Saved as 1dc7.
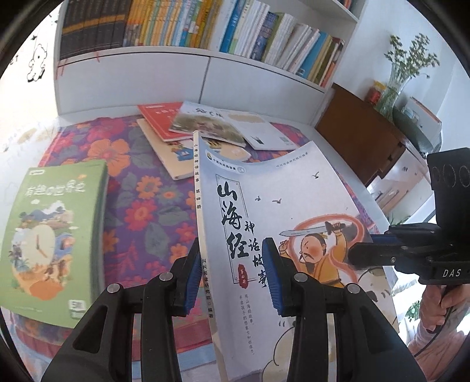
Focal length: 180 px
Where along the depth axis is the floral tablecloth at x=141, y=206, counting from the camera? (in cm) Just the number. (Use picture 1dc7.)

23.1

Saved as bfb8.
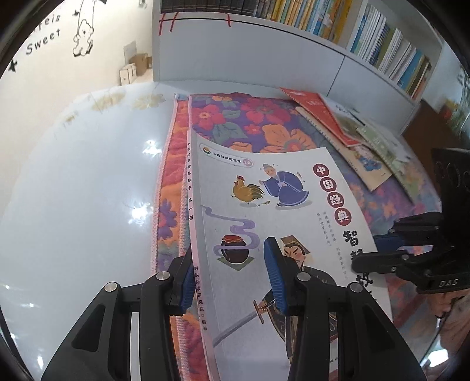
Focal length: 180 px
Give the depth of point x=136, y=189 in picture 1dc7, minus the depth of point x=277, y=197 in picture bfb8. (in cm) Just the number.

8.5

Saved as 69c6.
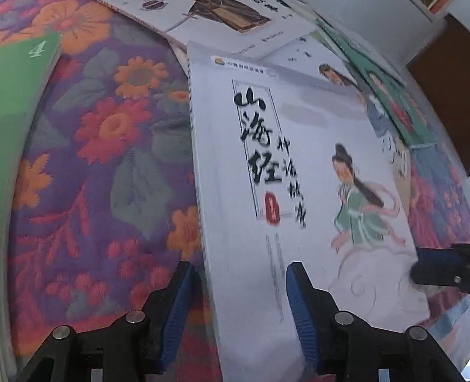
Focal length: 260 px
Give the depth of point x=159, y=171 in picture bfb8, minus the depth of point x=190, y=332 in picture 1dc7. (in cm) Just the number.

6.0

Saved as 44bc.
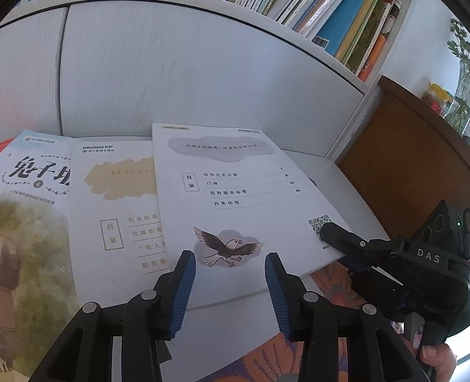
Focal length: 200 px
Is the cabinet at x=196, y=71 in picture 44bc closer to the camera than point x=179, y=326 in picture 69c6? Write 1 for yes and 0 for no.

0

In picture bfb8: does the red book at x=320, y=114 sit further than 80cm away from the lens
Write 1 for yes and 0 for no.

0

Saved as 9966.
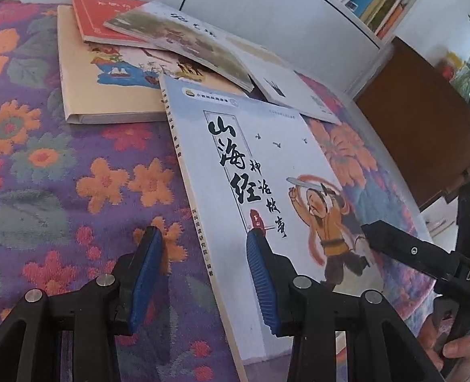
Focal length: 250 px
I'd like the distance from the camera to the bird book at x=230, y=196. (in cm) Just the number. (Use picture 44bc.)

18.2

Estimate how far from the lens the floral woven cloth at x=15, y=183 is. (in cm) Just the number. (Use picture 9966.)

8.8

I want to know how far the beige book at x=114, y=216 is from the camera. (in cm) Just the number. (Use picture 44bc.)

12.7

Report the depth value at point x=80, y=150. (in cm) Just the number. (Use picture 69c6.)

12.5

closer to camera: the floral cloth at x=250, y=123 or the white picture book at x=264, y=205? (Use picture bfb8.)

white picture book

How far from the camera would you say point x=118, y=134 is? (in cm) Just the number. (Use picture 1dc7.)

31.4

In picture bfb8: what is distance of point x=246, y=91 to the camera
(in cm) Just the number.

36.9

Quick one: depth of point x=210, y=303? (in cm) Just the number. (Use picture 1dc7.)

9.7

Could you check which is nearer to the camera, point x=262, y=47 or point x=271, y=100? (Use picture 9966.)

point x=271, y=100

